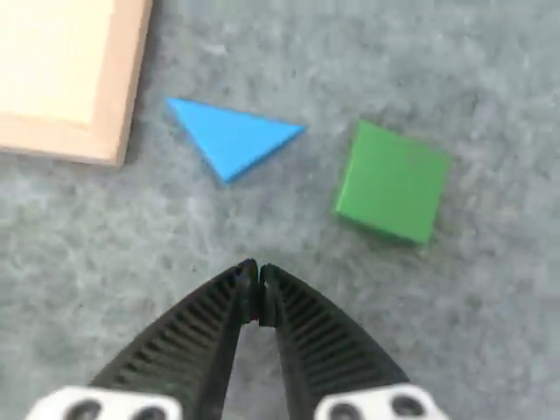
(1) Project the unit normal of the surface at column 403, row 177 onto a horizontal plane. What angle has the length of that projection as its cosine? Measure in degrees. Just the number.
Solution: 90
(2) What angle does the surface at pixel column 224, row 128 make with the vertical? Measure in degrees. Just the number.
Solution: 89
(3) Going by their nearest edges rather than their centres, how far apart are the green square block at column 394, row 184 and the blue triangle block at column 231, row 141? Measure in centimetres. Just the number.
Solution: 1.8
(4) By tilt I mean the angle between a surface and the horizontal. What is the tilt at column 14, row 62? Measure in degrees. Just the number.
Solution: 1
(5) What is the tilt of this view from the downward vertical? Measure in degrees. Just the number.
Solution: 11
